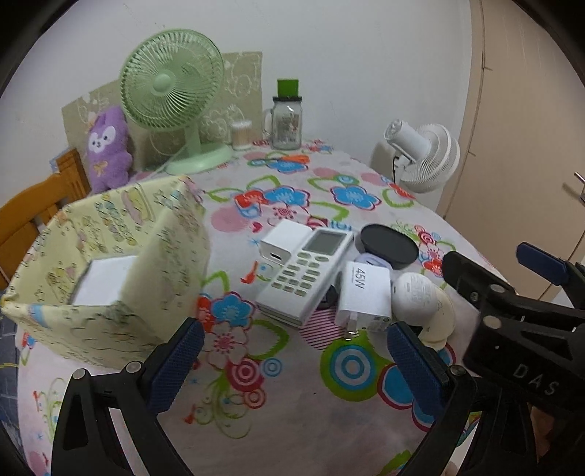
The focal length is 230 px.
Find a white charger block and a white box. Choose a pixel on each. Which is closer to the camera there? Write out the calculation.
White charger block: at (279, 242), depth ~ 22.8 cm
White box: at (102, 279), depth ~ 19.9 cm
Comparison: 19.9 < 22.8
Closer: white box
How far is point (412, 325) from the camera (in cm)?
16.9
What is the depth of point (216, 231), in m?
0.278
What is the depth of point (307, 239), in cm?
23.2
